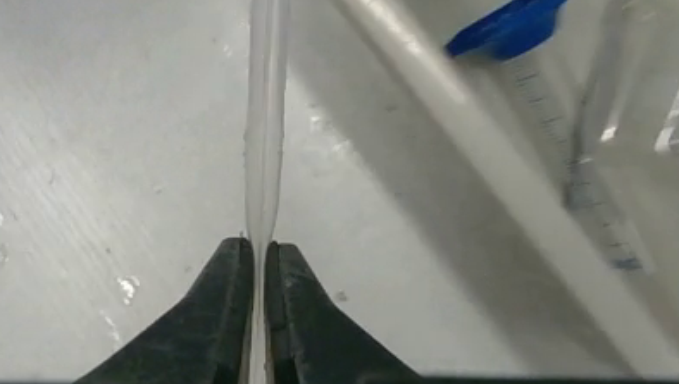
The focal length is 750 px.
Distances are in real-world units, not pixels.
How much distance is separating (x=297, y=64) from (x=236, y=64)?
27mm

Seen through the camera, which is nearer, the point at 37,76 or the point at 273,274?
the point at 273,274

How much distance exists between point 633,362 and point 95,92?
0.239 m

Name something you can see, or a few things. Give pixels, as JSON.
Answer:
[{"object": "thin clear rod", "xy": [273, 11]}]

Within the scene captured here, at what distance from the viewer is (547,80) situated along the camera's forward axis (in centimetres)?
33.9

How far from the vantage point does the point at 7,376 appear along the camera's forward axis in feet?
1.087

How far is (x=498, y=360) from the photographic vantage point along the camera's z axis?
0.347 meters

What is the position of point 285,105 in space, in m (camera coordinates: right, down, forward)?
(-0.025, -0.038, 0.330)

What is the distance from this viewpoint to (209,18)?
326mm

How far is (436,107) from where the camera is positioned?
19.0 centimetres

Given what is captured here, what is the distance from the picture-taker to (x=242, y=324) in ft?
0.322

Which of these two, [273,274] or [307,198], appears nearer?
[273,274]

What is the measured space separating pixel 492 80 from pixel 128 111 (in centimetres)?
16.2

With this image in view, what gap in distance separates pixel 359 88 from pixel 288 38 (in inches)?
1.51

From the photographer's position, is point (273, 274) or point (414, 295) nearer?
point (273, 274)

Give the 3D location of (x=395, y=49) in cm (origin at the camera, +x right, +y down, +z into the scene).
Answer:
(1.4, -3.6, 18.8)

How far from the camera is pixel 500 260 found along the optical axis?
344 millimetres

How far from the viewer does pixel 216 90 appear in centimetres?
32.9
